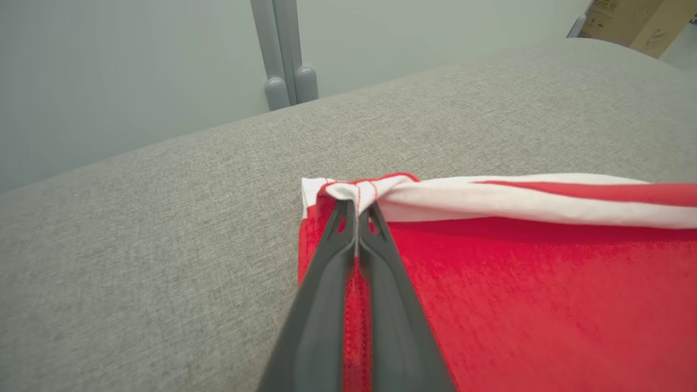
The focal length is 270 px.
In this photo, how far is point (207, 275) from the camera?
10.5 centimetres

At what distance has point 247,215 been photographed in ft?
0.418

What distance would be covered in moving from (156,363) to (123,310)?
0.024m

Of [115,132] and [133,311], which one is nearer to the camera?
[133,311]

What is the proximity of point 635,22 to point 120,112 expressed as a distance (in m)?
1.304

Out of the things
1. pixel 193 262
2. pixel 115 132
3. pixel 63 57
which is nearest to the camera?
pixel 193 262

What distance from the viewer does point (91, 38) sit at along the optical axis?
0.286m

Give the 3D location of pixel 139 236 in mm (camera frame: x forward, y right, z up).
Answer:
(111, -89, -21)

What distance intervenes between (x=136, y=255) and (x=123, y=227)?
0.017 meters

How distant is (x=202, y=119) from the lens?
45.3 cm

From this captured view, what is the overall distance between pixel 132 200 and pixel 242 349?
8.8cm

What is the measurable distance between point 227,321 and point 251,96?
1.555 ft

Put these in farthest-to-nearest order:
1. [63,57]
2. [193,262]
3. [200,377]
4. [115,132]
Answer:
[115,132], [63,57], [193,262], [200,377]

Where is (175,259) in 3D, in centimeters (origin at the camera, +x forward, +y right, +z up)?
(10.7, -7.0, -2.9)

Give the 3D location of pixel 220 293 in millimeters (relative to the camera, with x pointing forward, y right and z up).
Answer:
(102, -50, -41)

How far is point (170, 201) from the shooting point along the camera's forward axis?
0.125m

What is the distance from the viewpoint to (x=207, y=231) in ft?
0.388

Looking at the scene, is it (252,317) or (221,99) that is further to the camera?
(221,99)

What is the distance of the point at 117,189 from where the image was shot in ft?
0.416

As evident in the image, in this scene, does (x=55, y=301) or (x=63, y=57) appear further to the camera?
(x=63, y=57)

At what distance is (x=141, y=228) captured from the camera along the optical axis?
0.372 feet

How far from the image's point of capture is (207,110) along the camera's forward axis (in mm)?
452

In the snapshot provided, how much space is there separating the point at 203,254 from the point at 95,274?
0.039m
